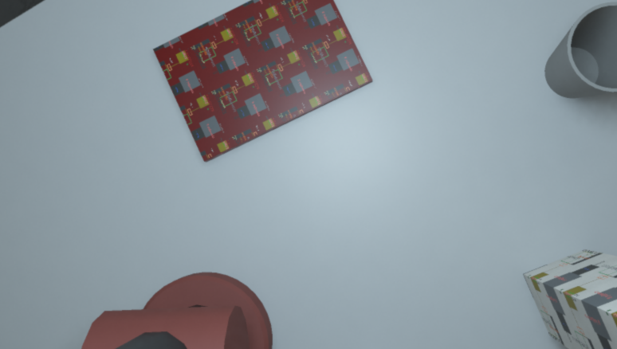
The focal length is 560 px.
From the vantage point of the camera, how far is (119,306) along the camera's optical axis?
0.612 m

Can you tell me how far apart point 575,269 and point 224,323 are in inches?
12.52

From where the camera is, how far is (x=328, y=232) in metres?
0.596

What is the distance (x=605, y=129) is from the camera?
576mm

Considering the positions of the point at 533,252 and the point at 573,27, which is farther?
the point at 533,252

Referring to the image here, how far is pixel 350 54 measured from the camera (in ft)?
1.940

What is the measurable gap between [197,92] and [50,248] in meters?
0.237

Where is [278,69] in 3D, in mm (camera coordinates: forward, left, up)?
(597, 32, 111)

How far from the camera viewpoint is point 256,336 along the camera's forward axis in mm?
563

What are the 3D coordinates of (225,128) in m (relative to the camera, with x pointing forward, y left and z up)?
(0.600, 0.089, 0.049)

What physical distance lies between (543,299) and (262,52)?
374 millimetres

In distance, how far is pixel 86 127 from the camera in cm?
62.4

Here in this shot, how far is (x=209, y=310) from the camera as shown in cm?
47.5

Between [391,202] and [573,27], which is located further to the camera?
[391,202]

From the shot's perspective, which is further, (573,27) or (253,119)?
(253,119)

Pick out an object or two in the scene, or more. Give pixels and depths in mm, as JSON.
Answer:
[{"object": "book", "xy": [261, 65], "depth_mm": 599}, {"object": "cup", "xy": [600, 52], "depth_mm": 563}]

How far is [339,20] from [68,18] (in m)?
0.305

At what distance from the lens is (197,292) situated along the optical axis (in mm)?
570
